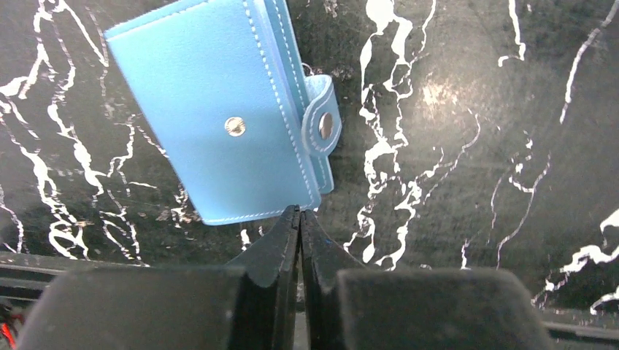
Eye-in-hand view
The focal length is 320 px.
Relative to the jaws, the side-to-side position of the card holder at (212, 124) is 0.037m to the left.
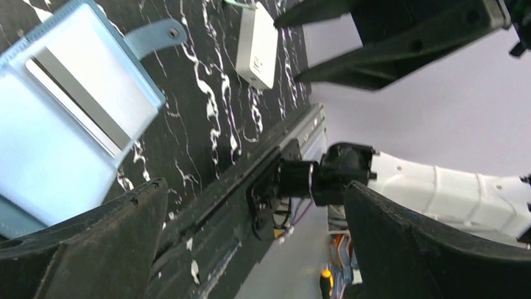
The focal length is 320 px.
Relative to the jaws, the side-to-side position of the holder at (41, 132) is 0.129m to the left.
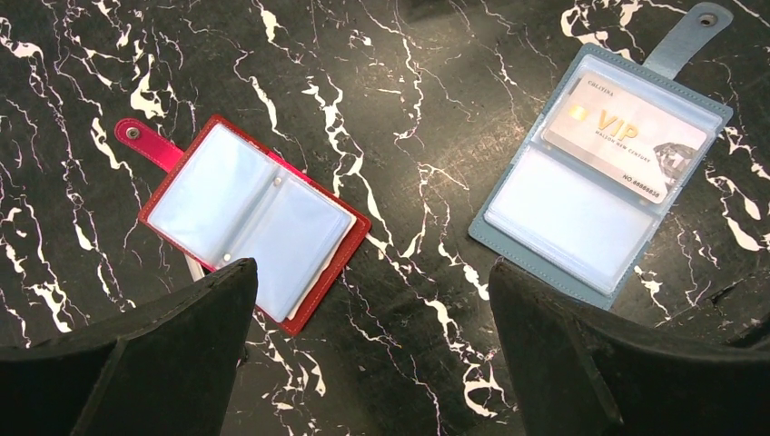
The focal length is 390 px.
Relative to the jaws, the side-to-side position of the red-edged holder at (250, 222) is 0.096m to the left.
